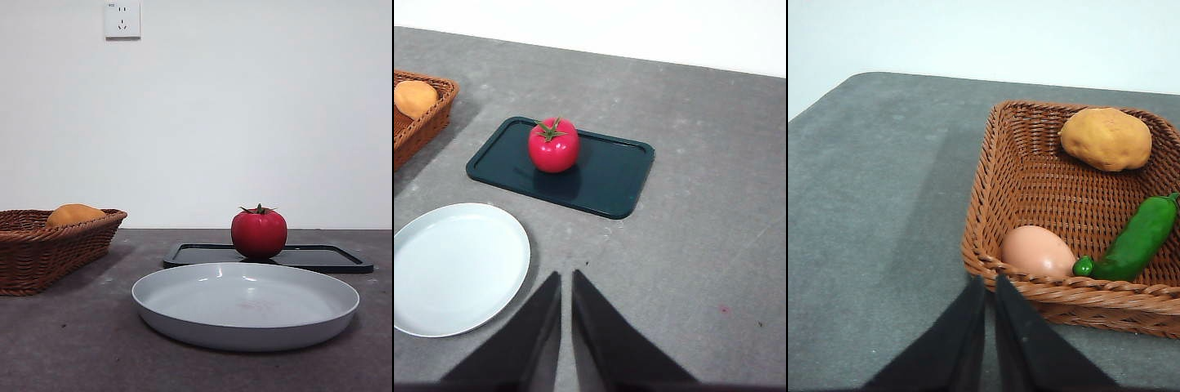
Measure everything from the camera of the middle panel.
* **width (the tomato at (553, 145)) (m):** 0.07
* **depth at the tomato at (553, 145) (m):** 0.51
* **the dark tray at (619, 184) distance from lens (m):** 0.53
